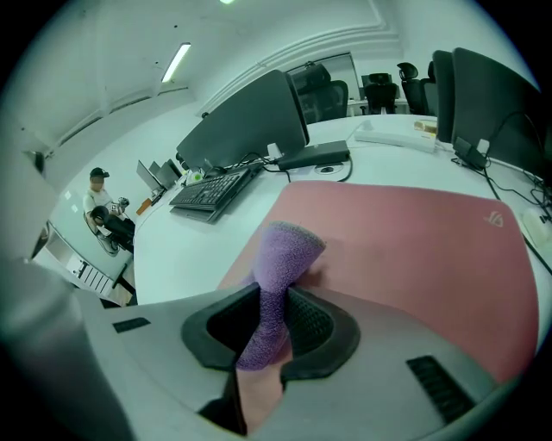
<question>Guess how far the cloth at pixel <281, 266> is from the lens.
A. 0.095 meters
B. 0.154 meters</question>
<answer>A. 0.095 meters</answer>
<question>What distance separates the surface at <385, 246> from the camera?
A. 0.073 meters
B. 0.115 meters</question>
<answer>B. 0.115 meters</answer>
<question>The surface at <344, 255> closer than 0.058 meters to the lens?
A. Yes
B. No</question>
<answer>B. No</answer>
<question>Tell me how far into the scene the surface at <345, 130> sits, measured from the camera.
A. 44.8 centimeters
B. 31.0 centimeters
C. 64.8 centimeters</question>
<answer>A. 44.8 centimeters</answer>
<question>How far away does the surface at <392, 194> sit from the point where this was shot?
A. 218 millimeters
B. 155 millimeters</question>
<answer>B. 155 millimeters</answer>
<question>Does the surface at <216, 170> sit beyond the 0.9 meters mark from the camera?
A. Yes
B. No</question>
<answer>B. No</answer>
